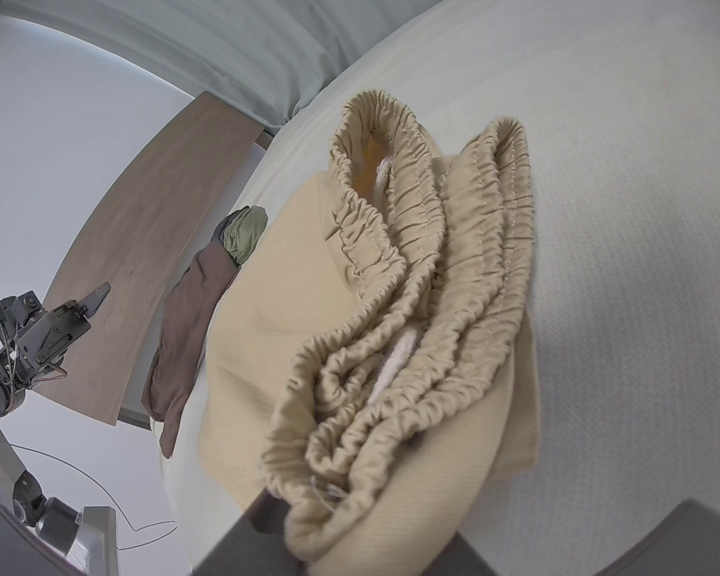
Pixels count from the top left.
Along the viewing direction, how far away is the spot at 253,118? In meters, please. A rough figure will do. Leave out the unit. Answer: 1.13
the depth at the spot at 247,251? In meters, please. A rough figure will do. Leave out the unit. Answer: 0.41
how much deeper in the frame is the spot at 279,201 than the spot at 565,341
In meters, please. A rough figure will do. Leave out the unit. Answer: 0.35
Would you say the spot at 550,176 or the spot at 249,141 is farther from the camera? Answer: spot at 249,141
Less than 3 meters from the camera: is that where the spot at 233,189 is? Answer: yep
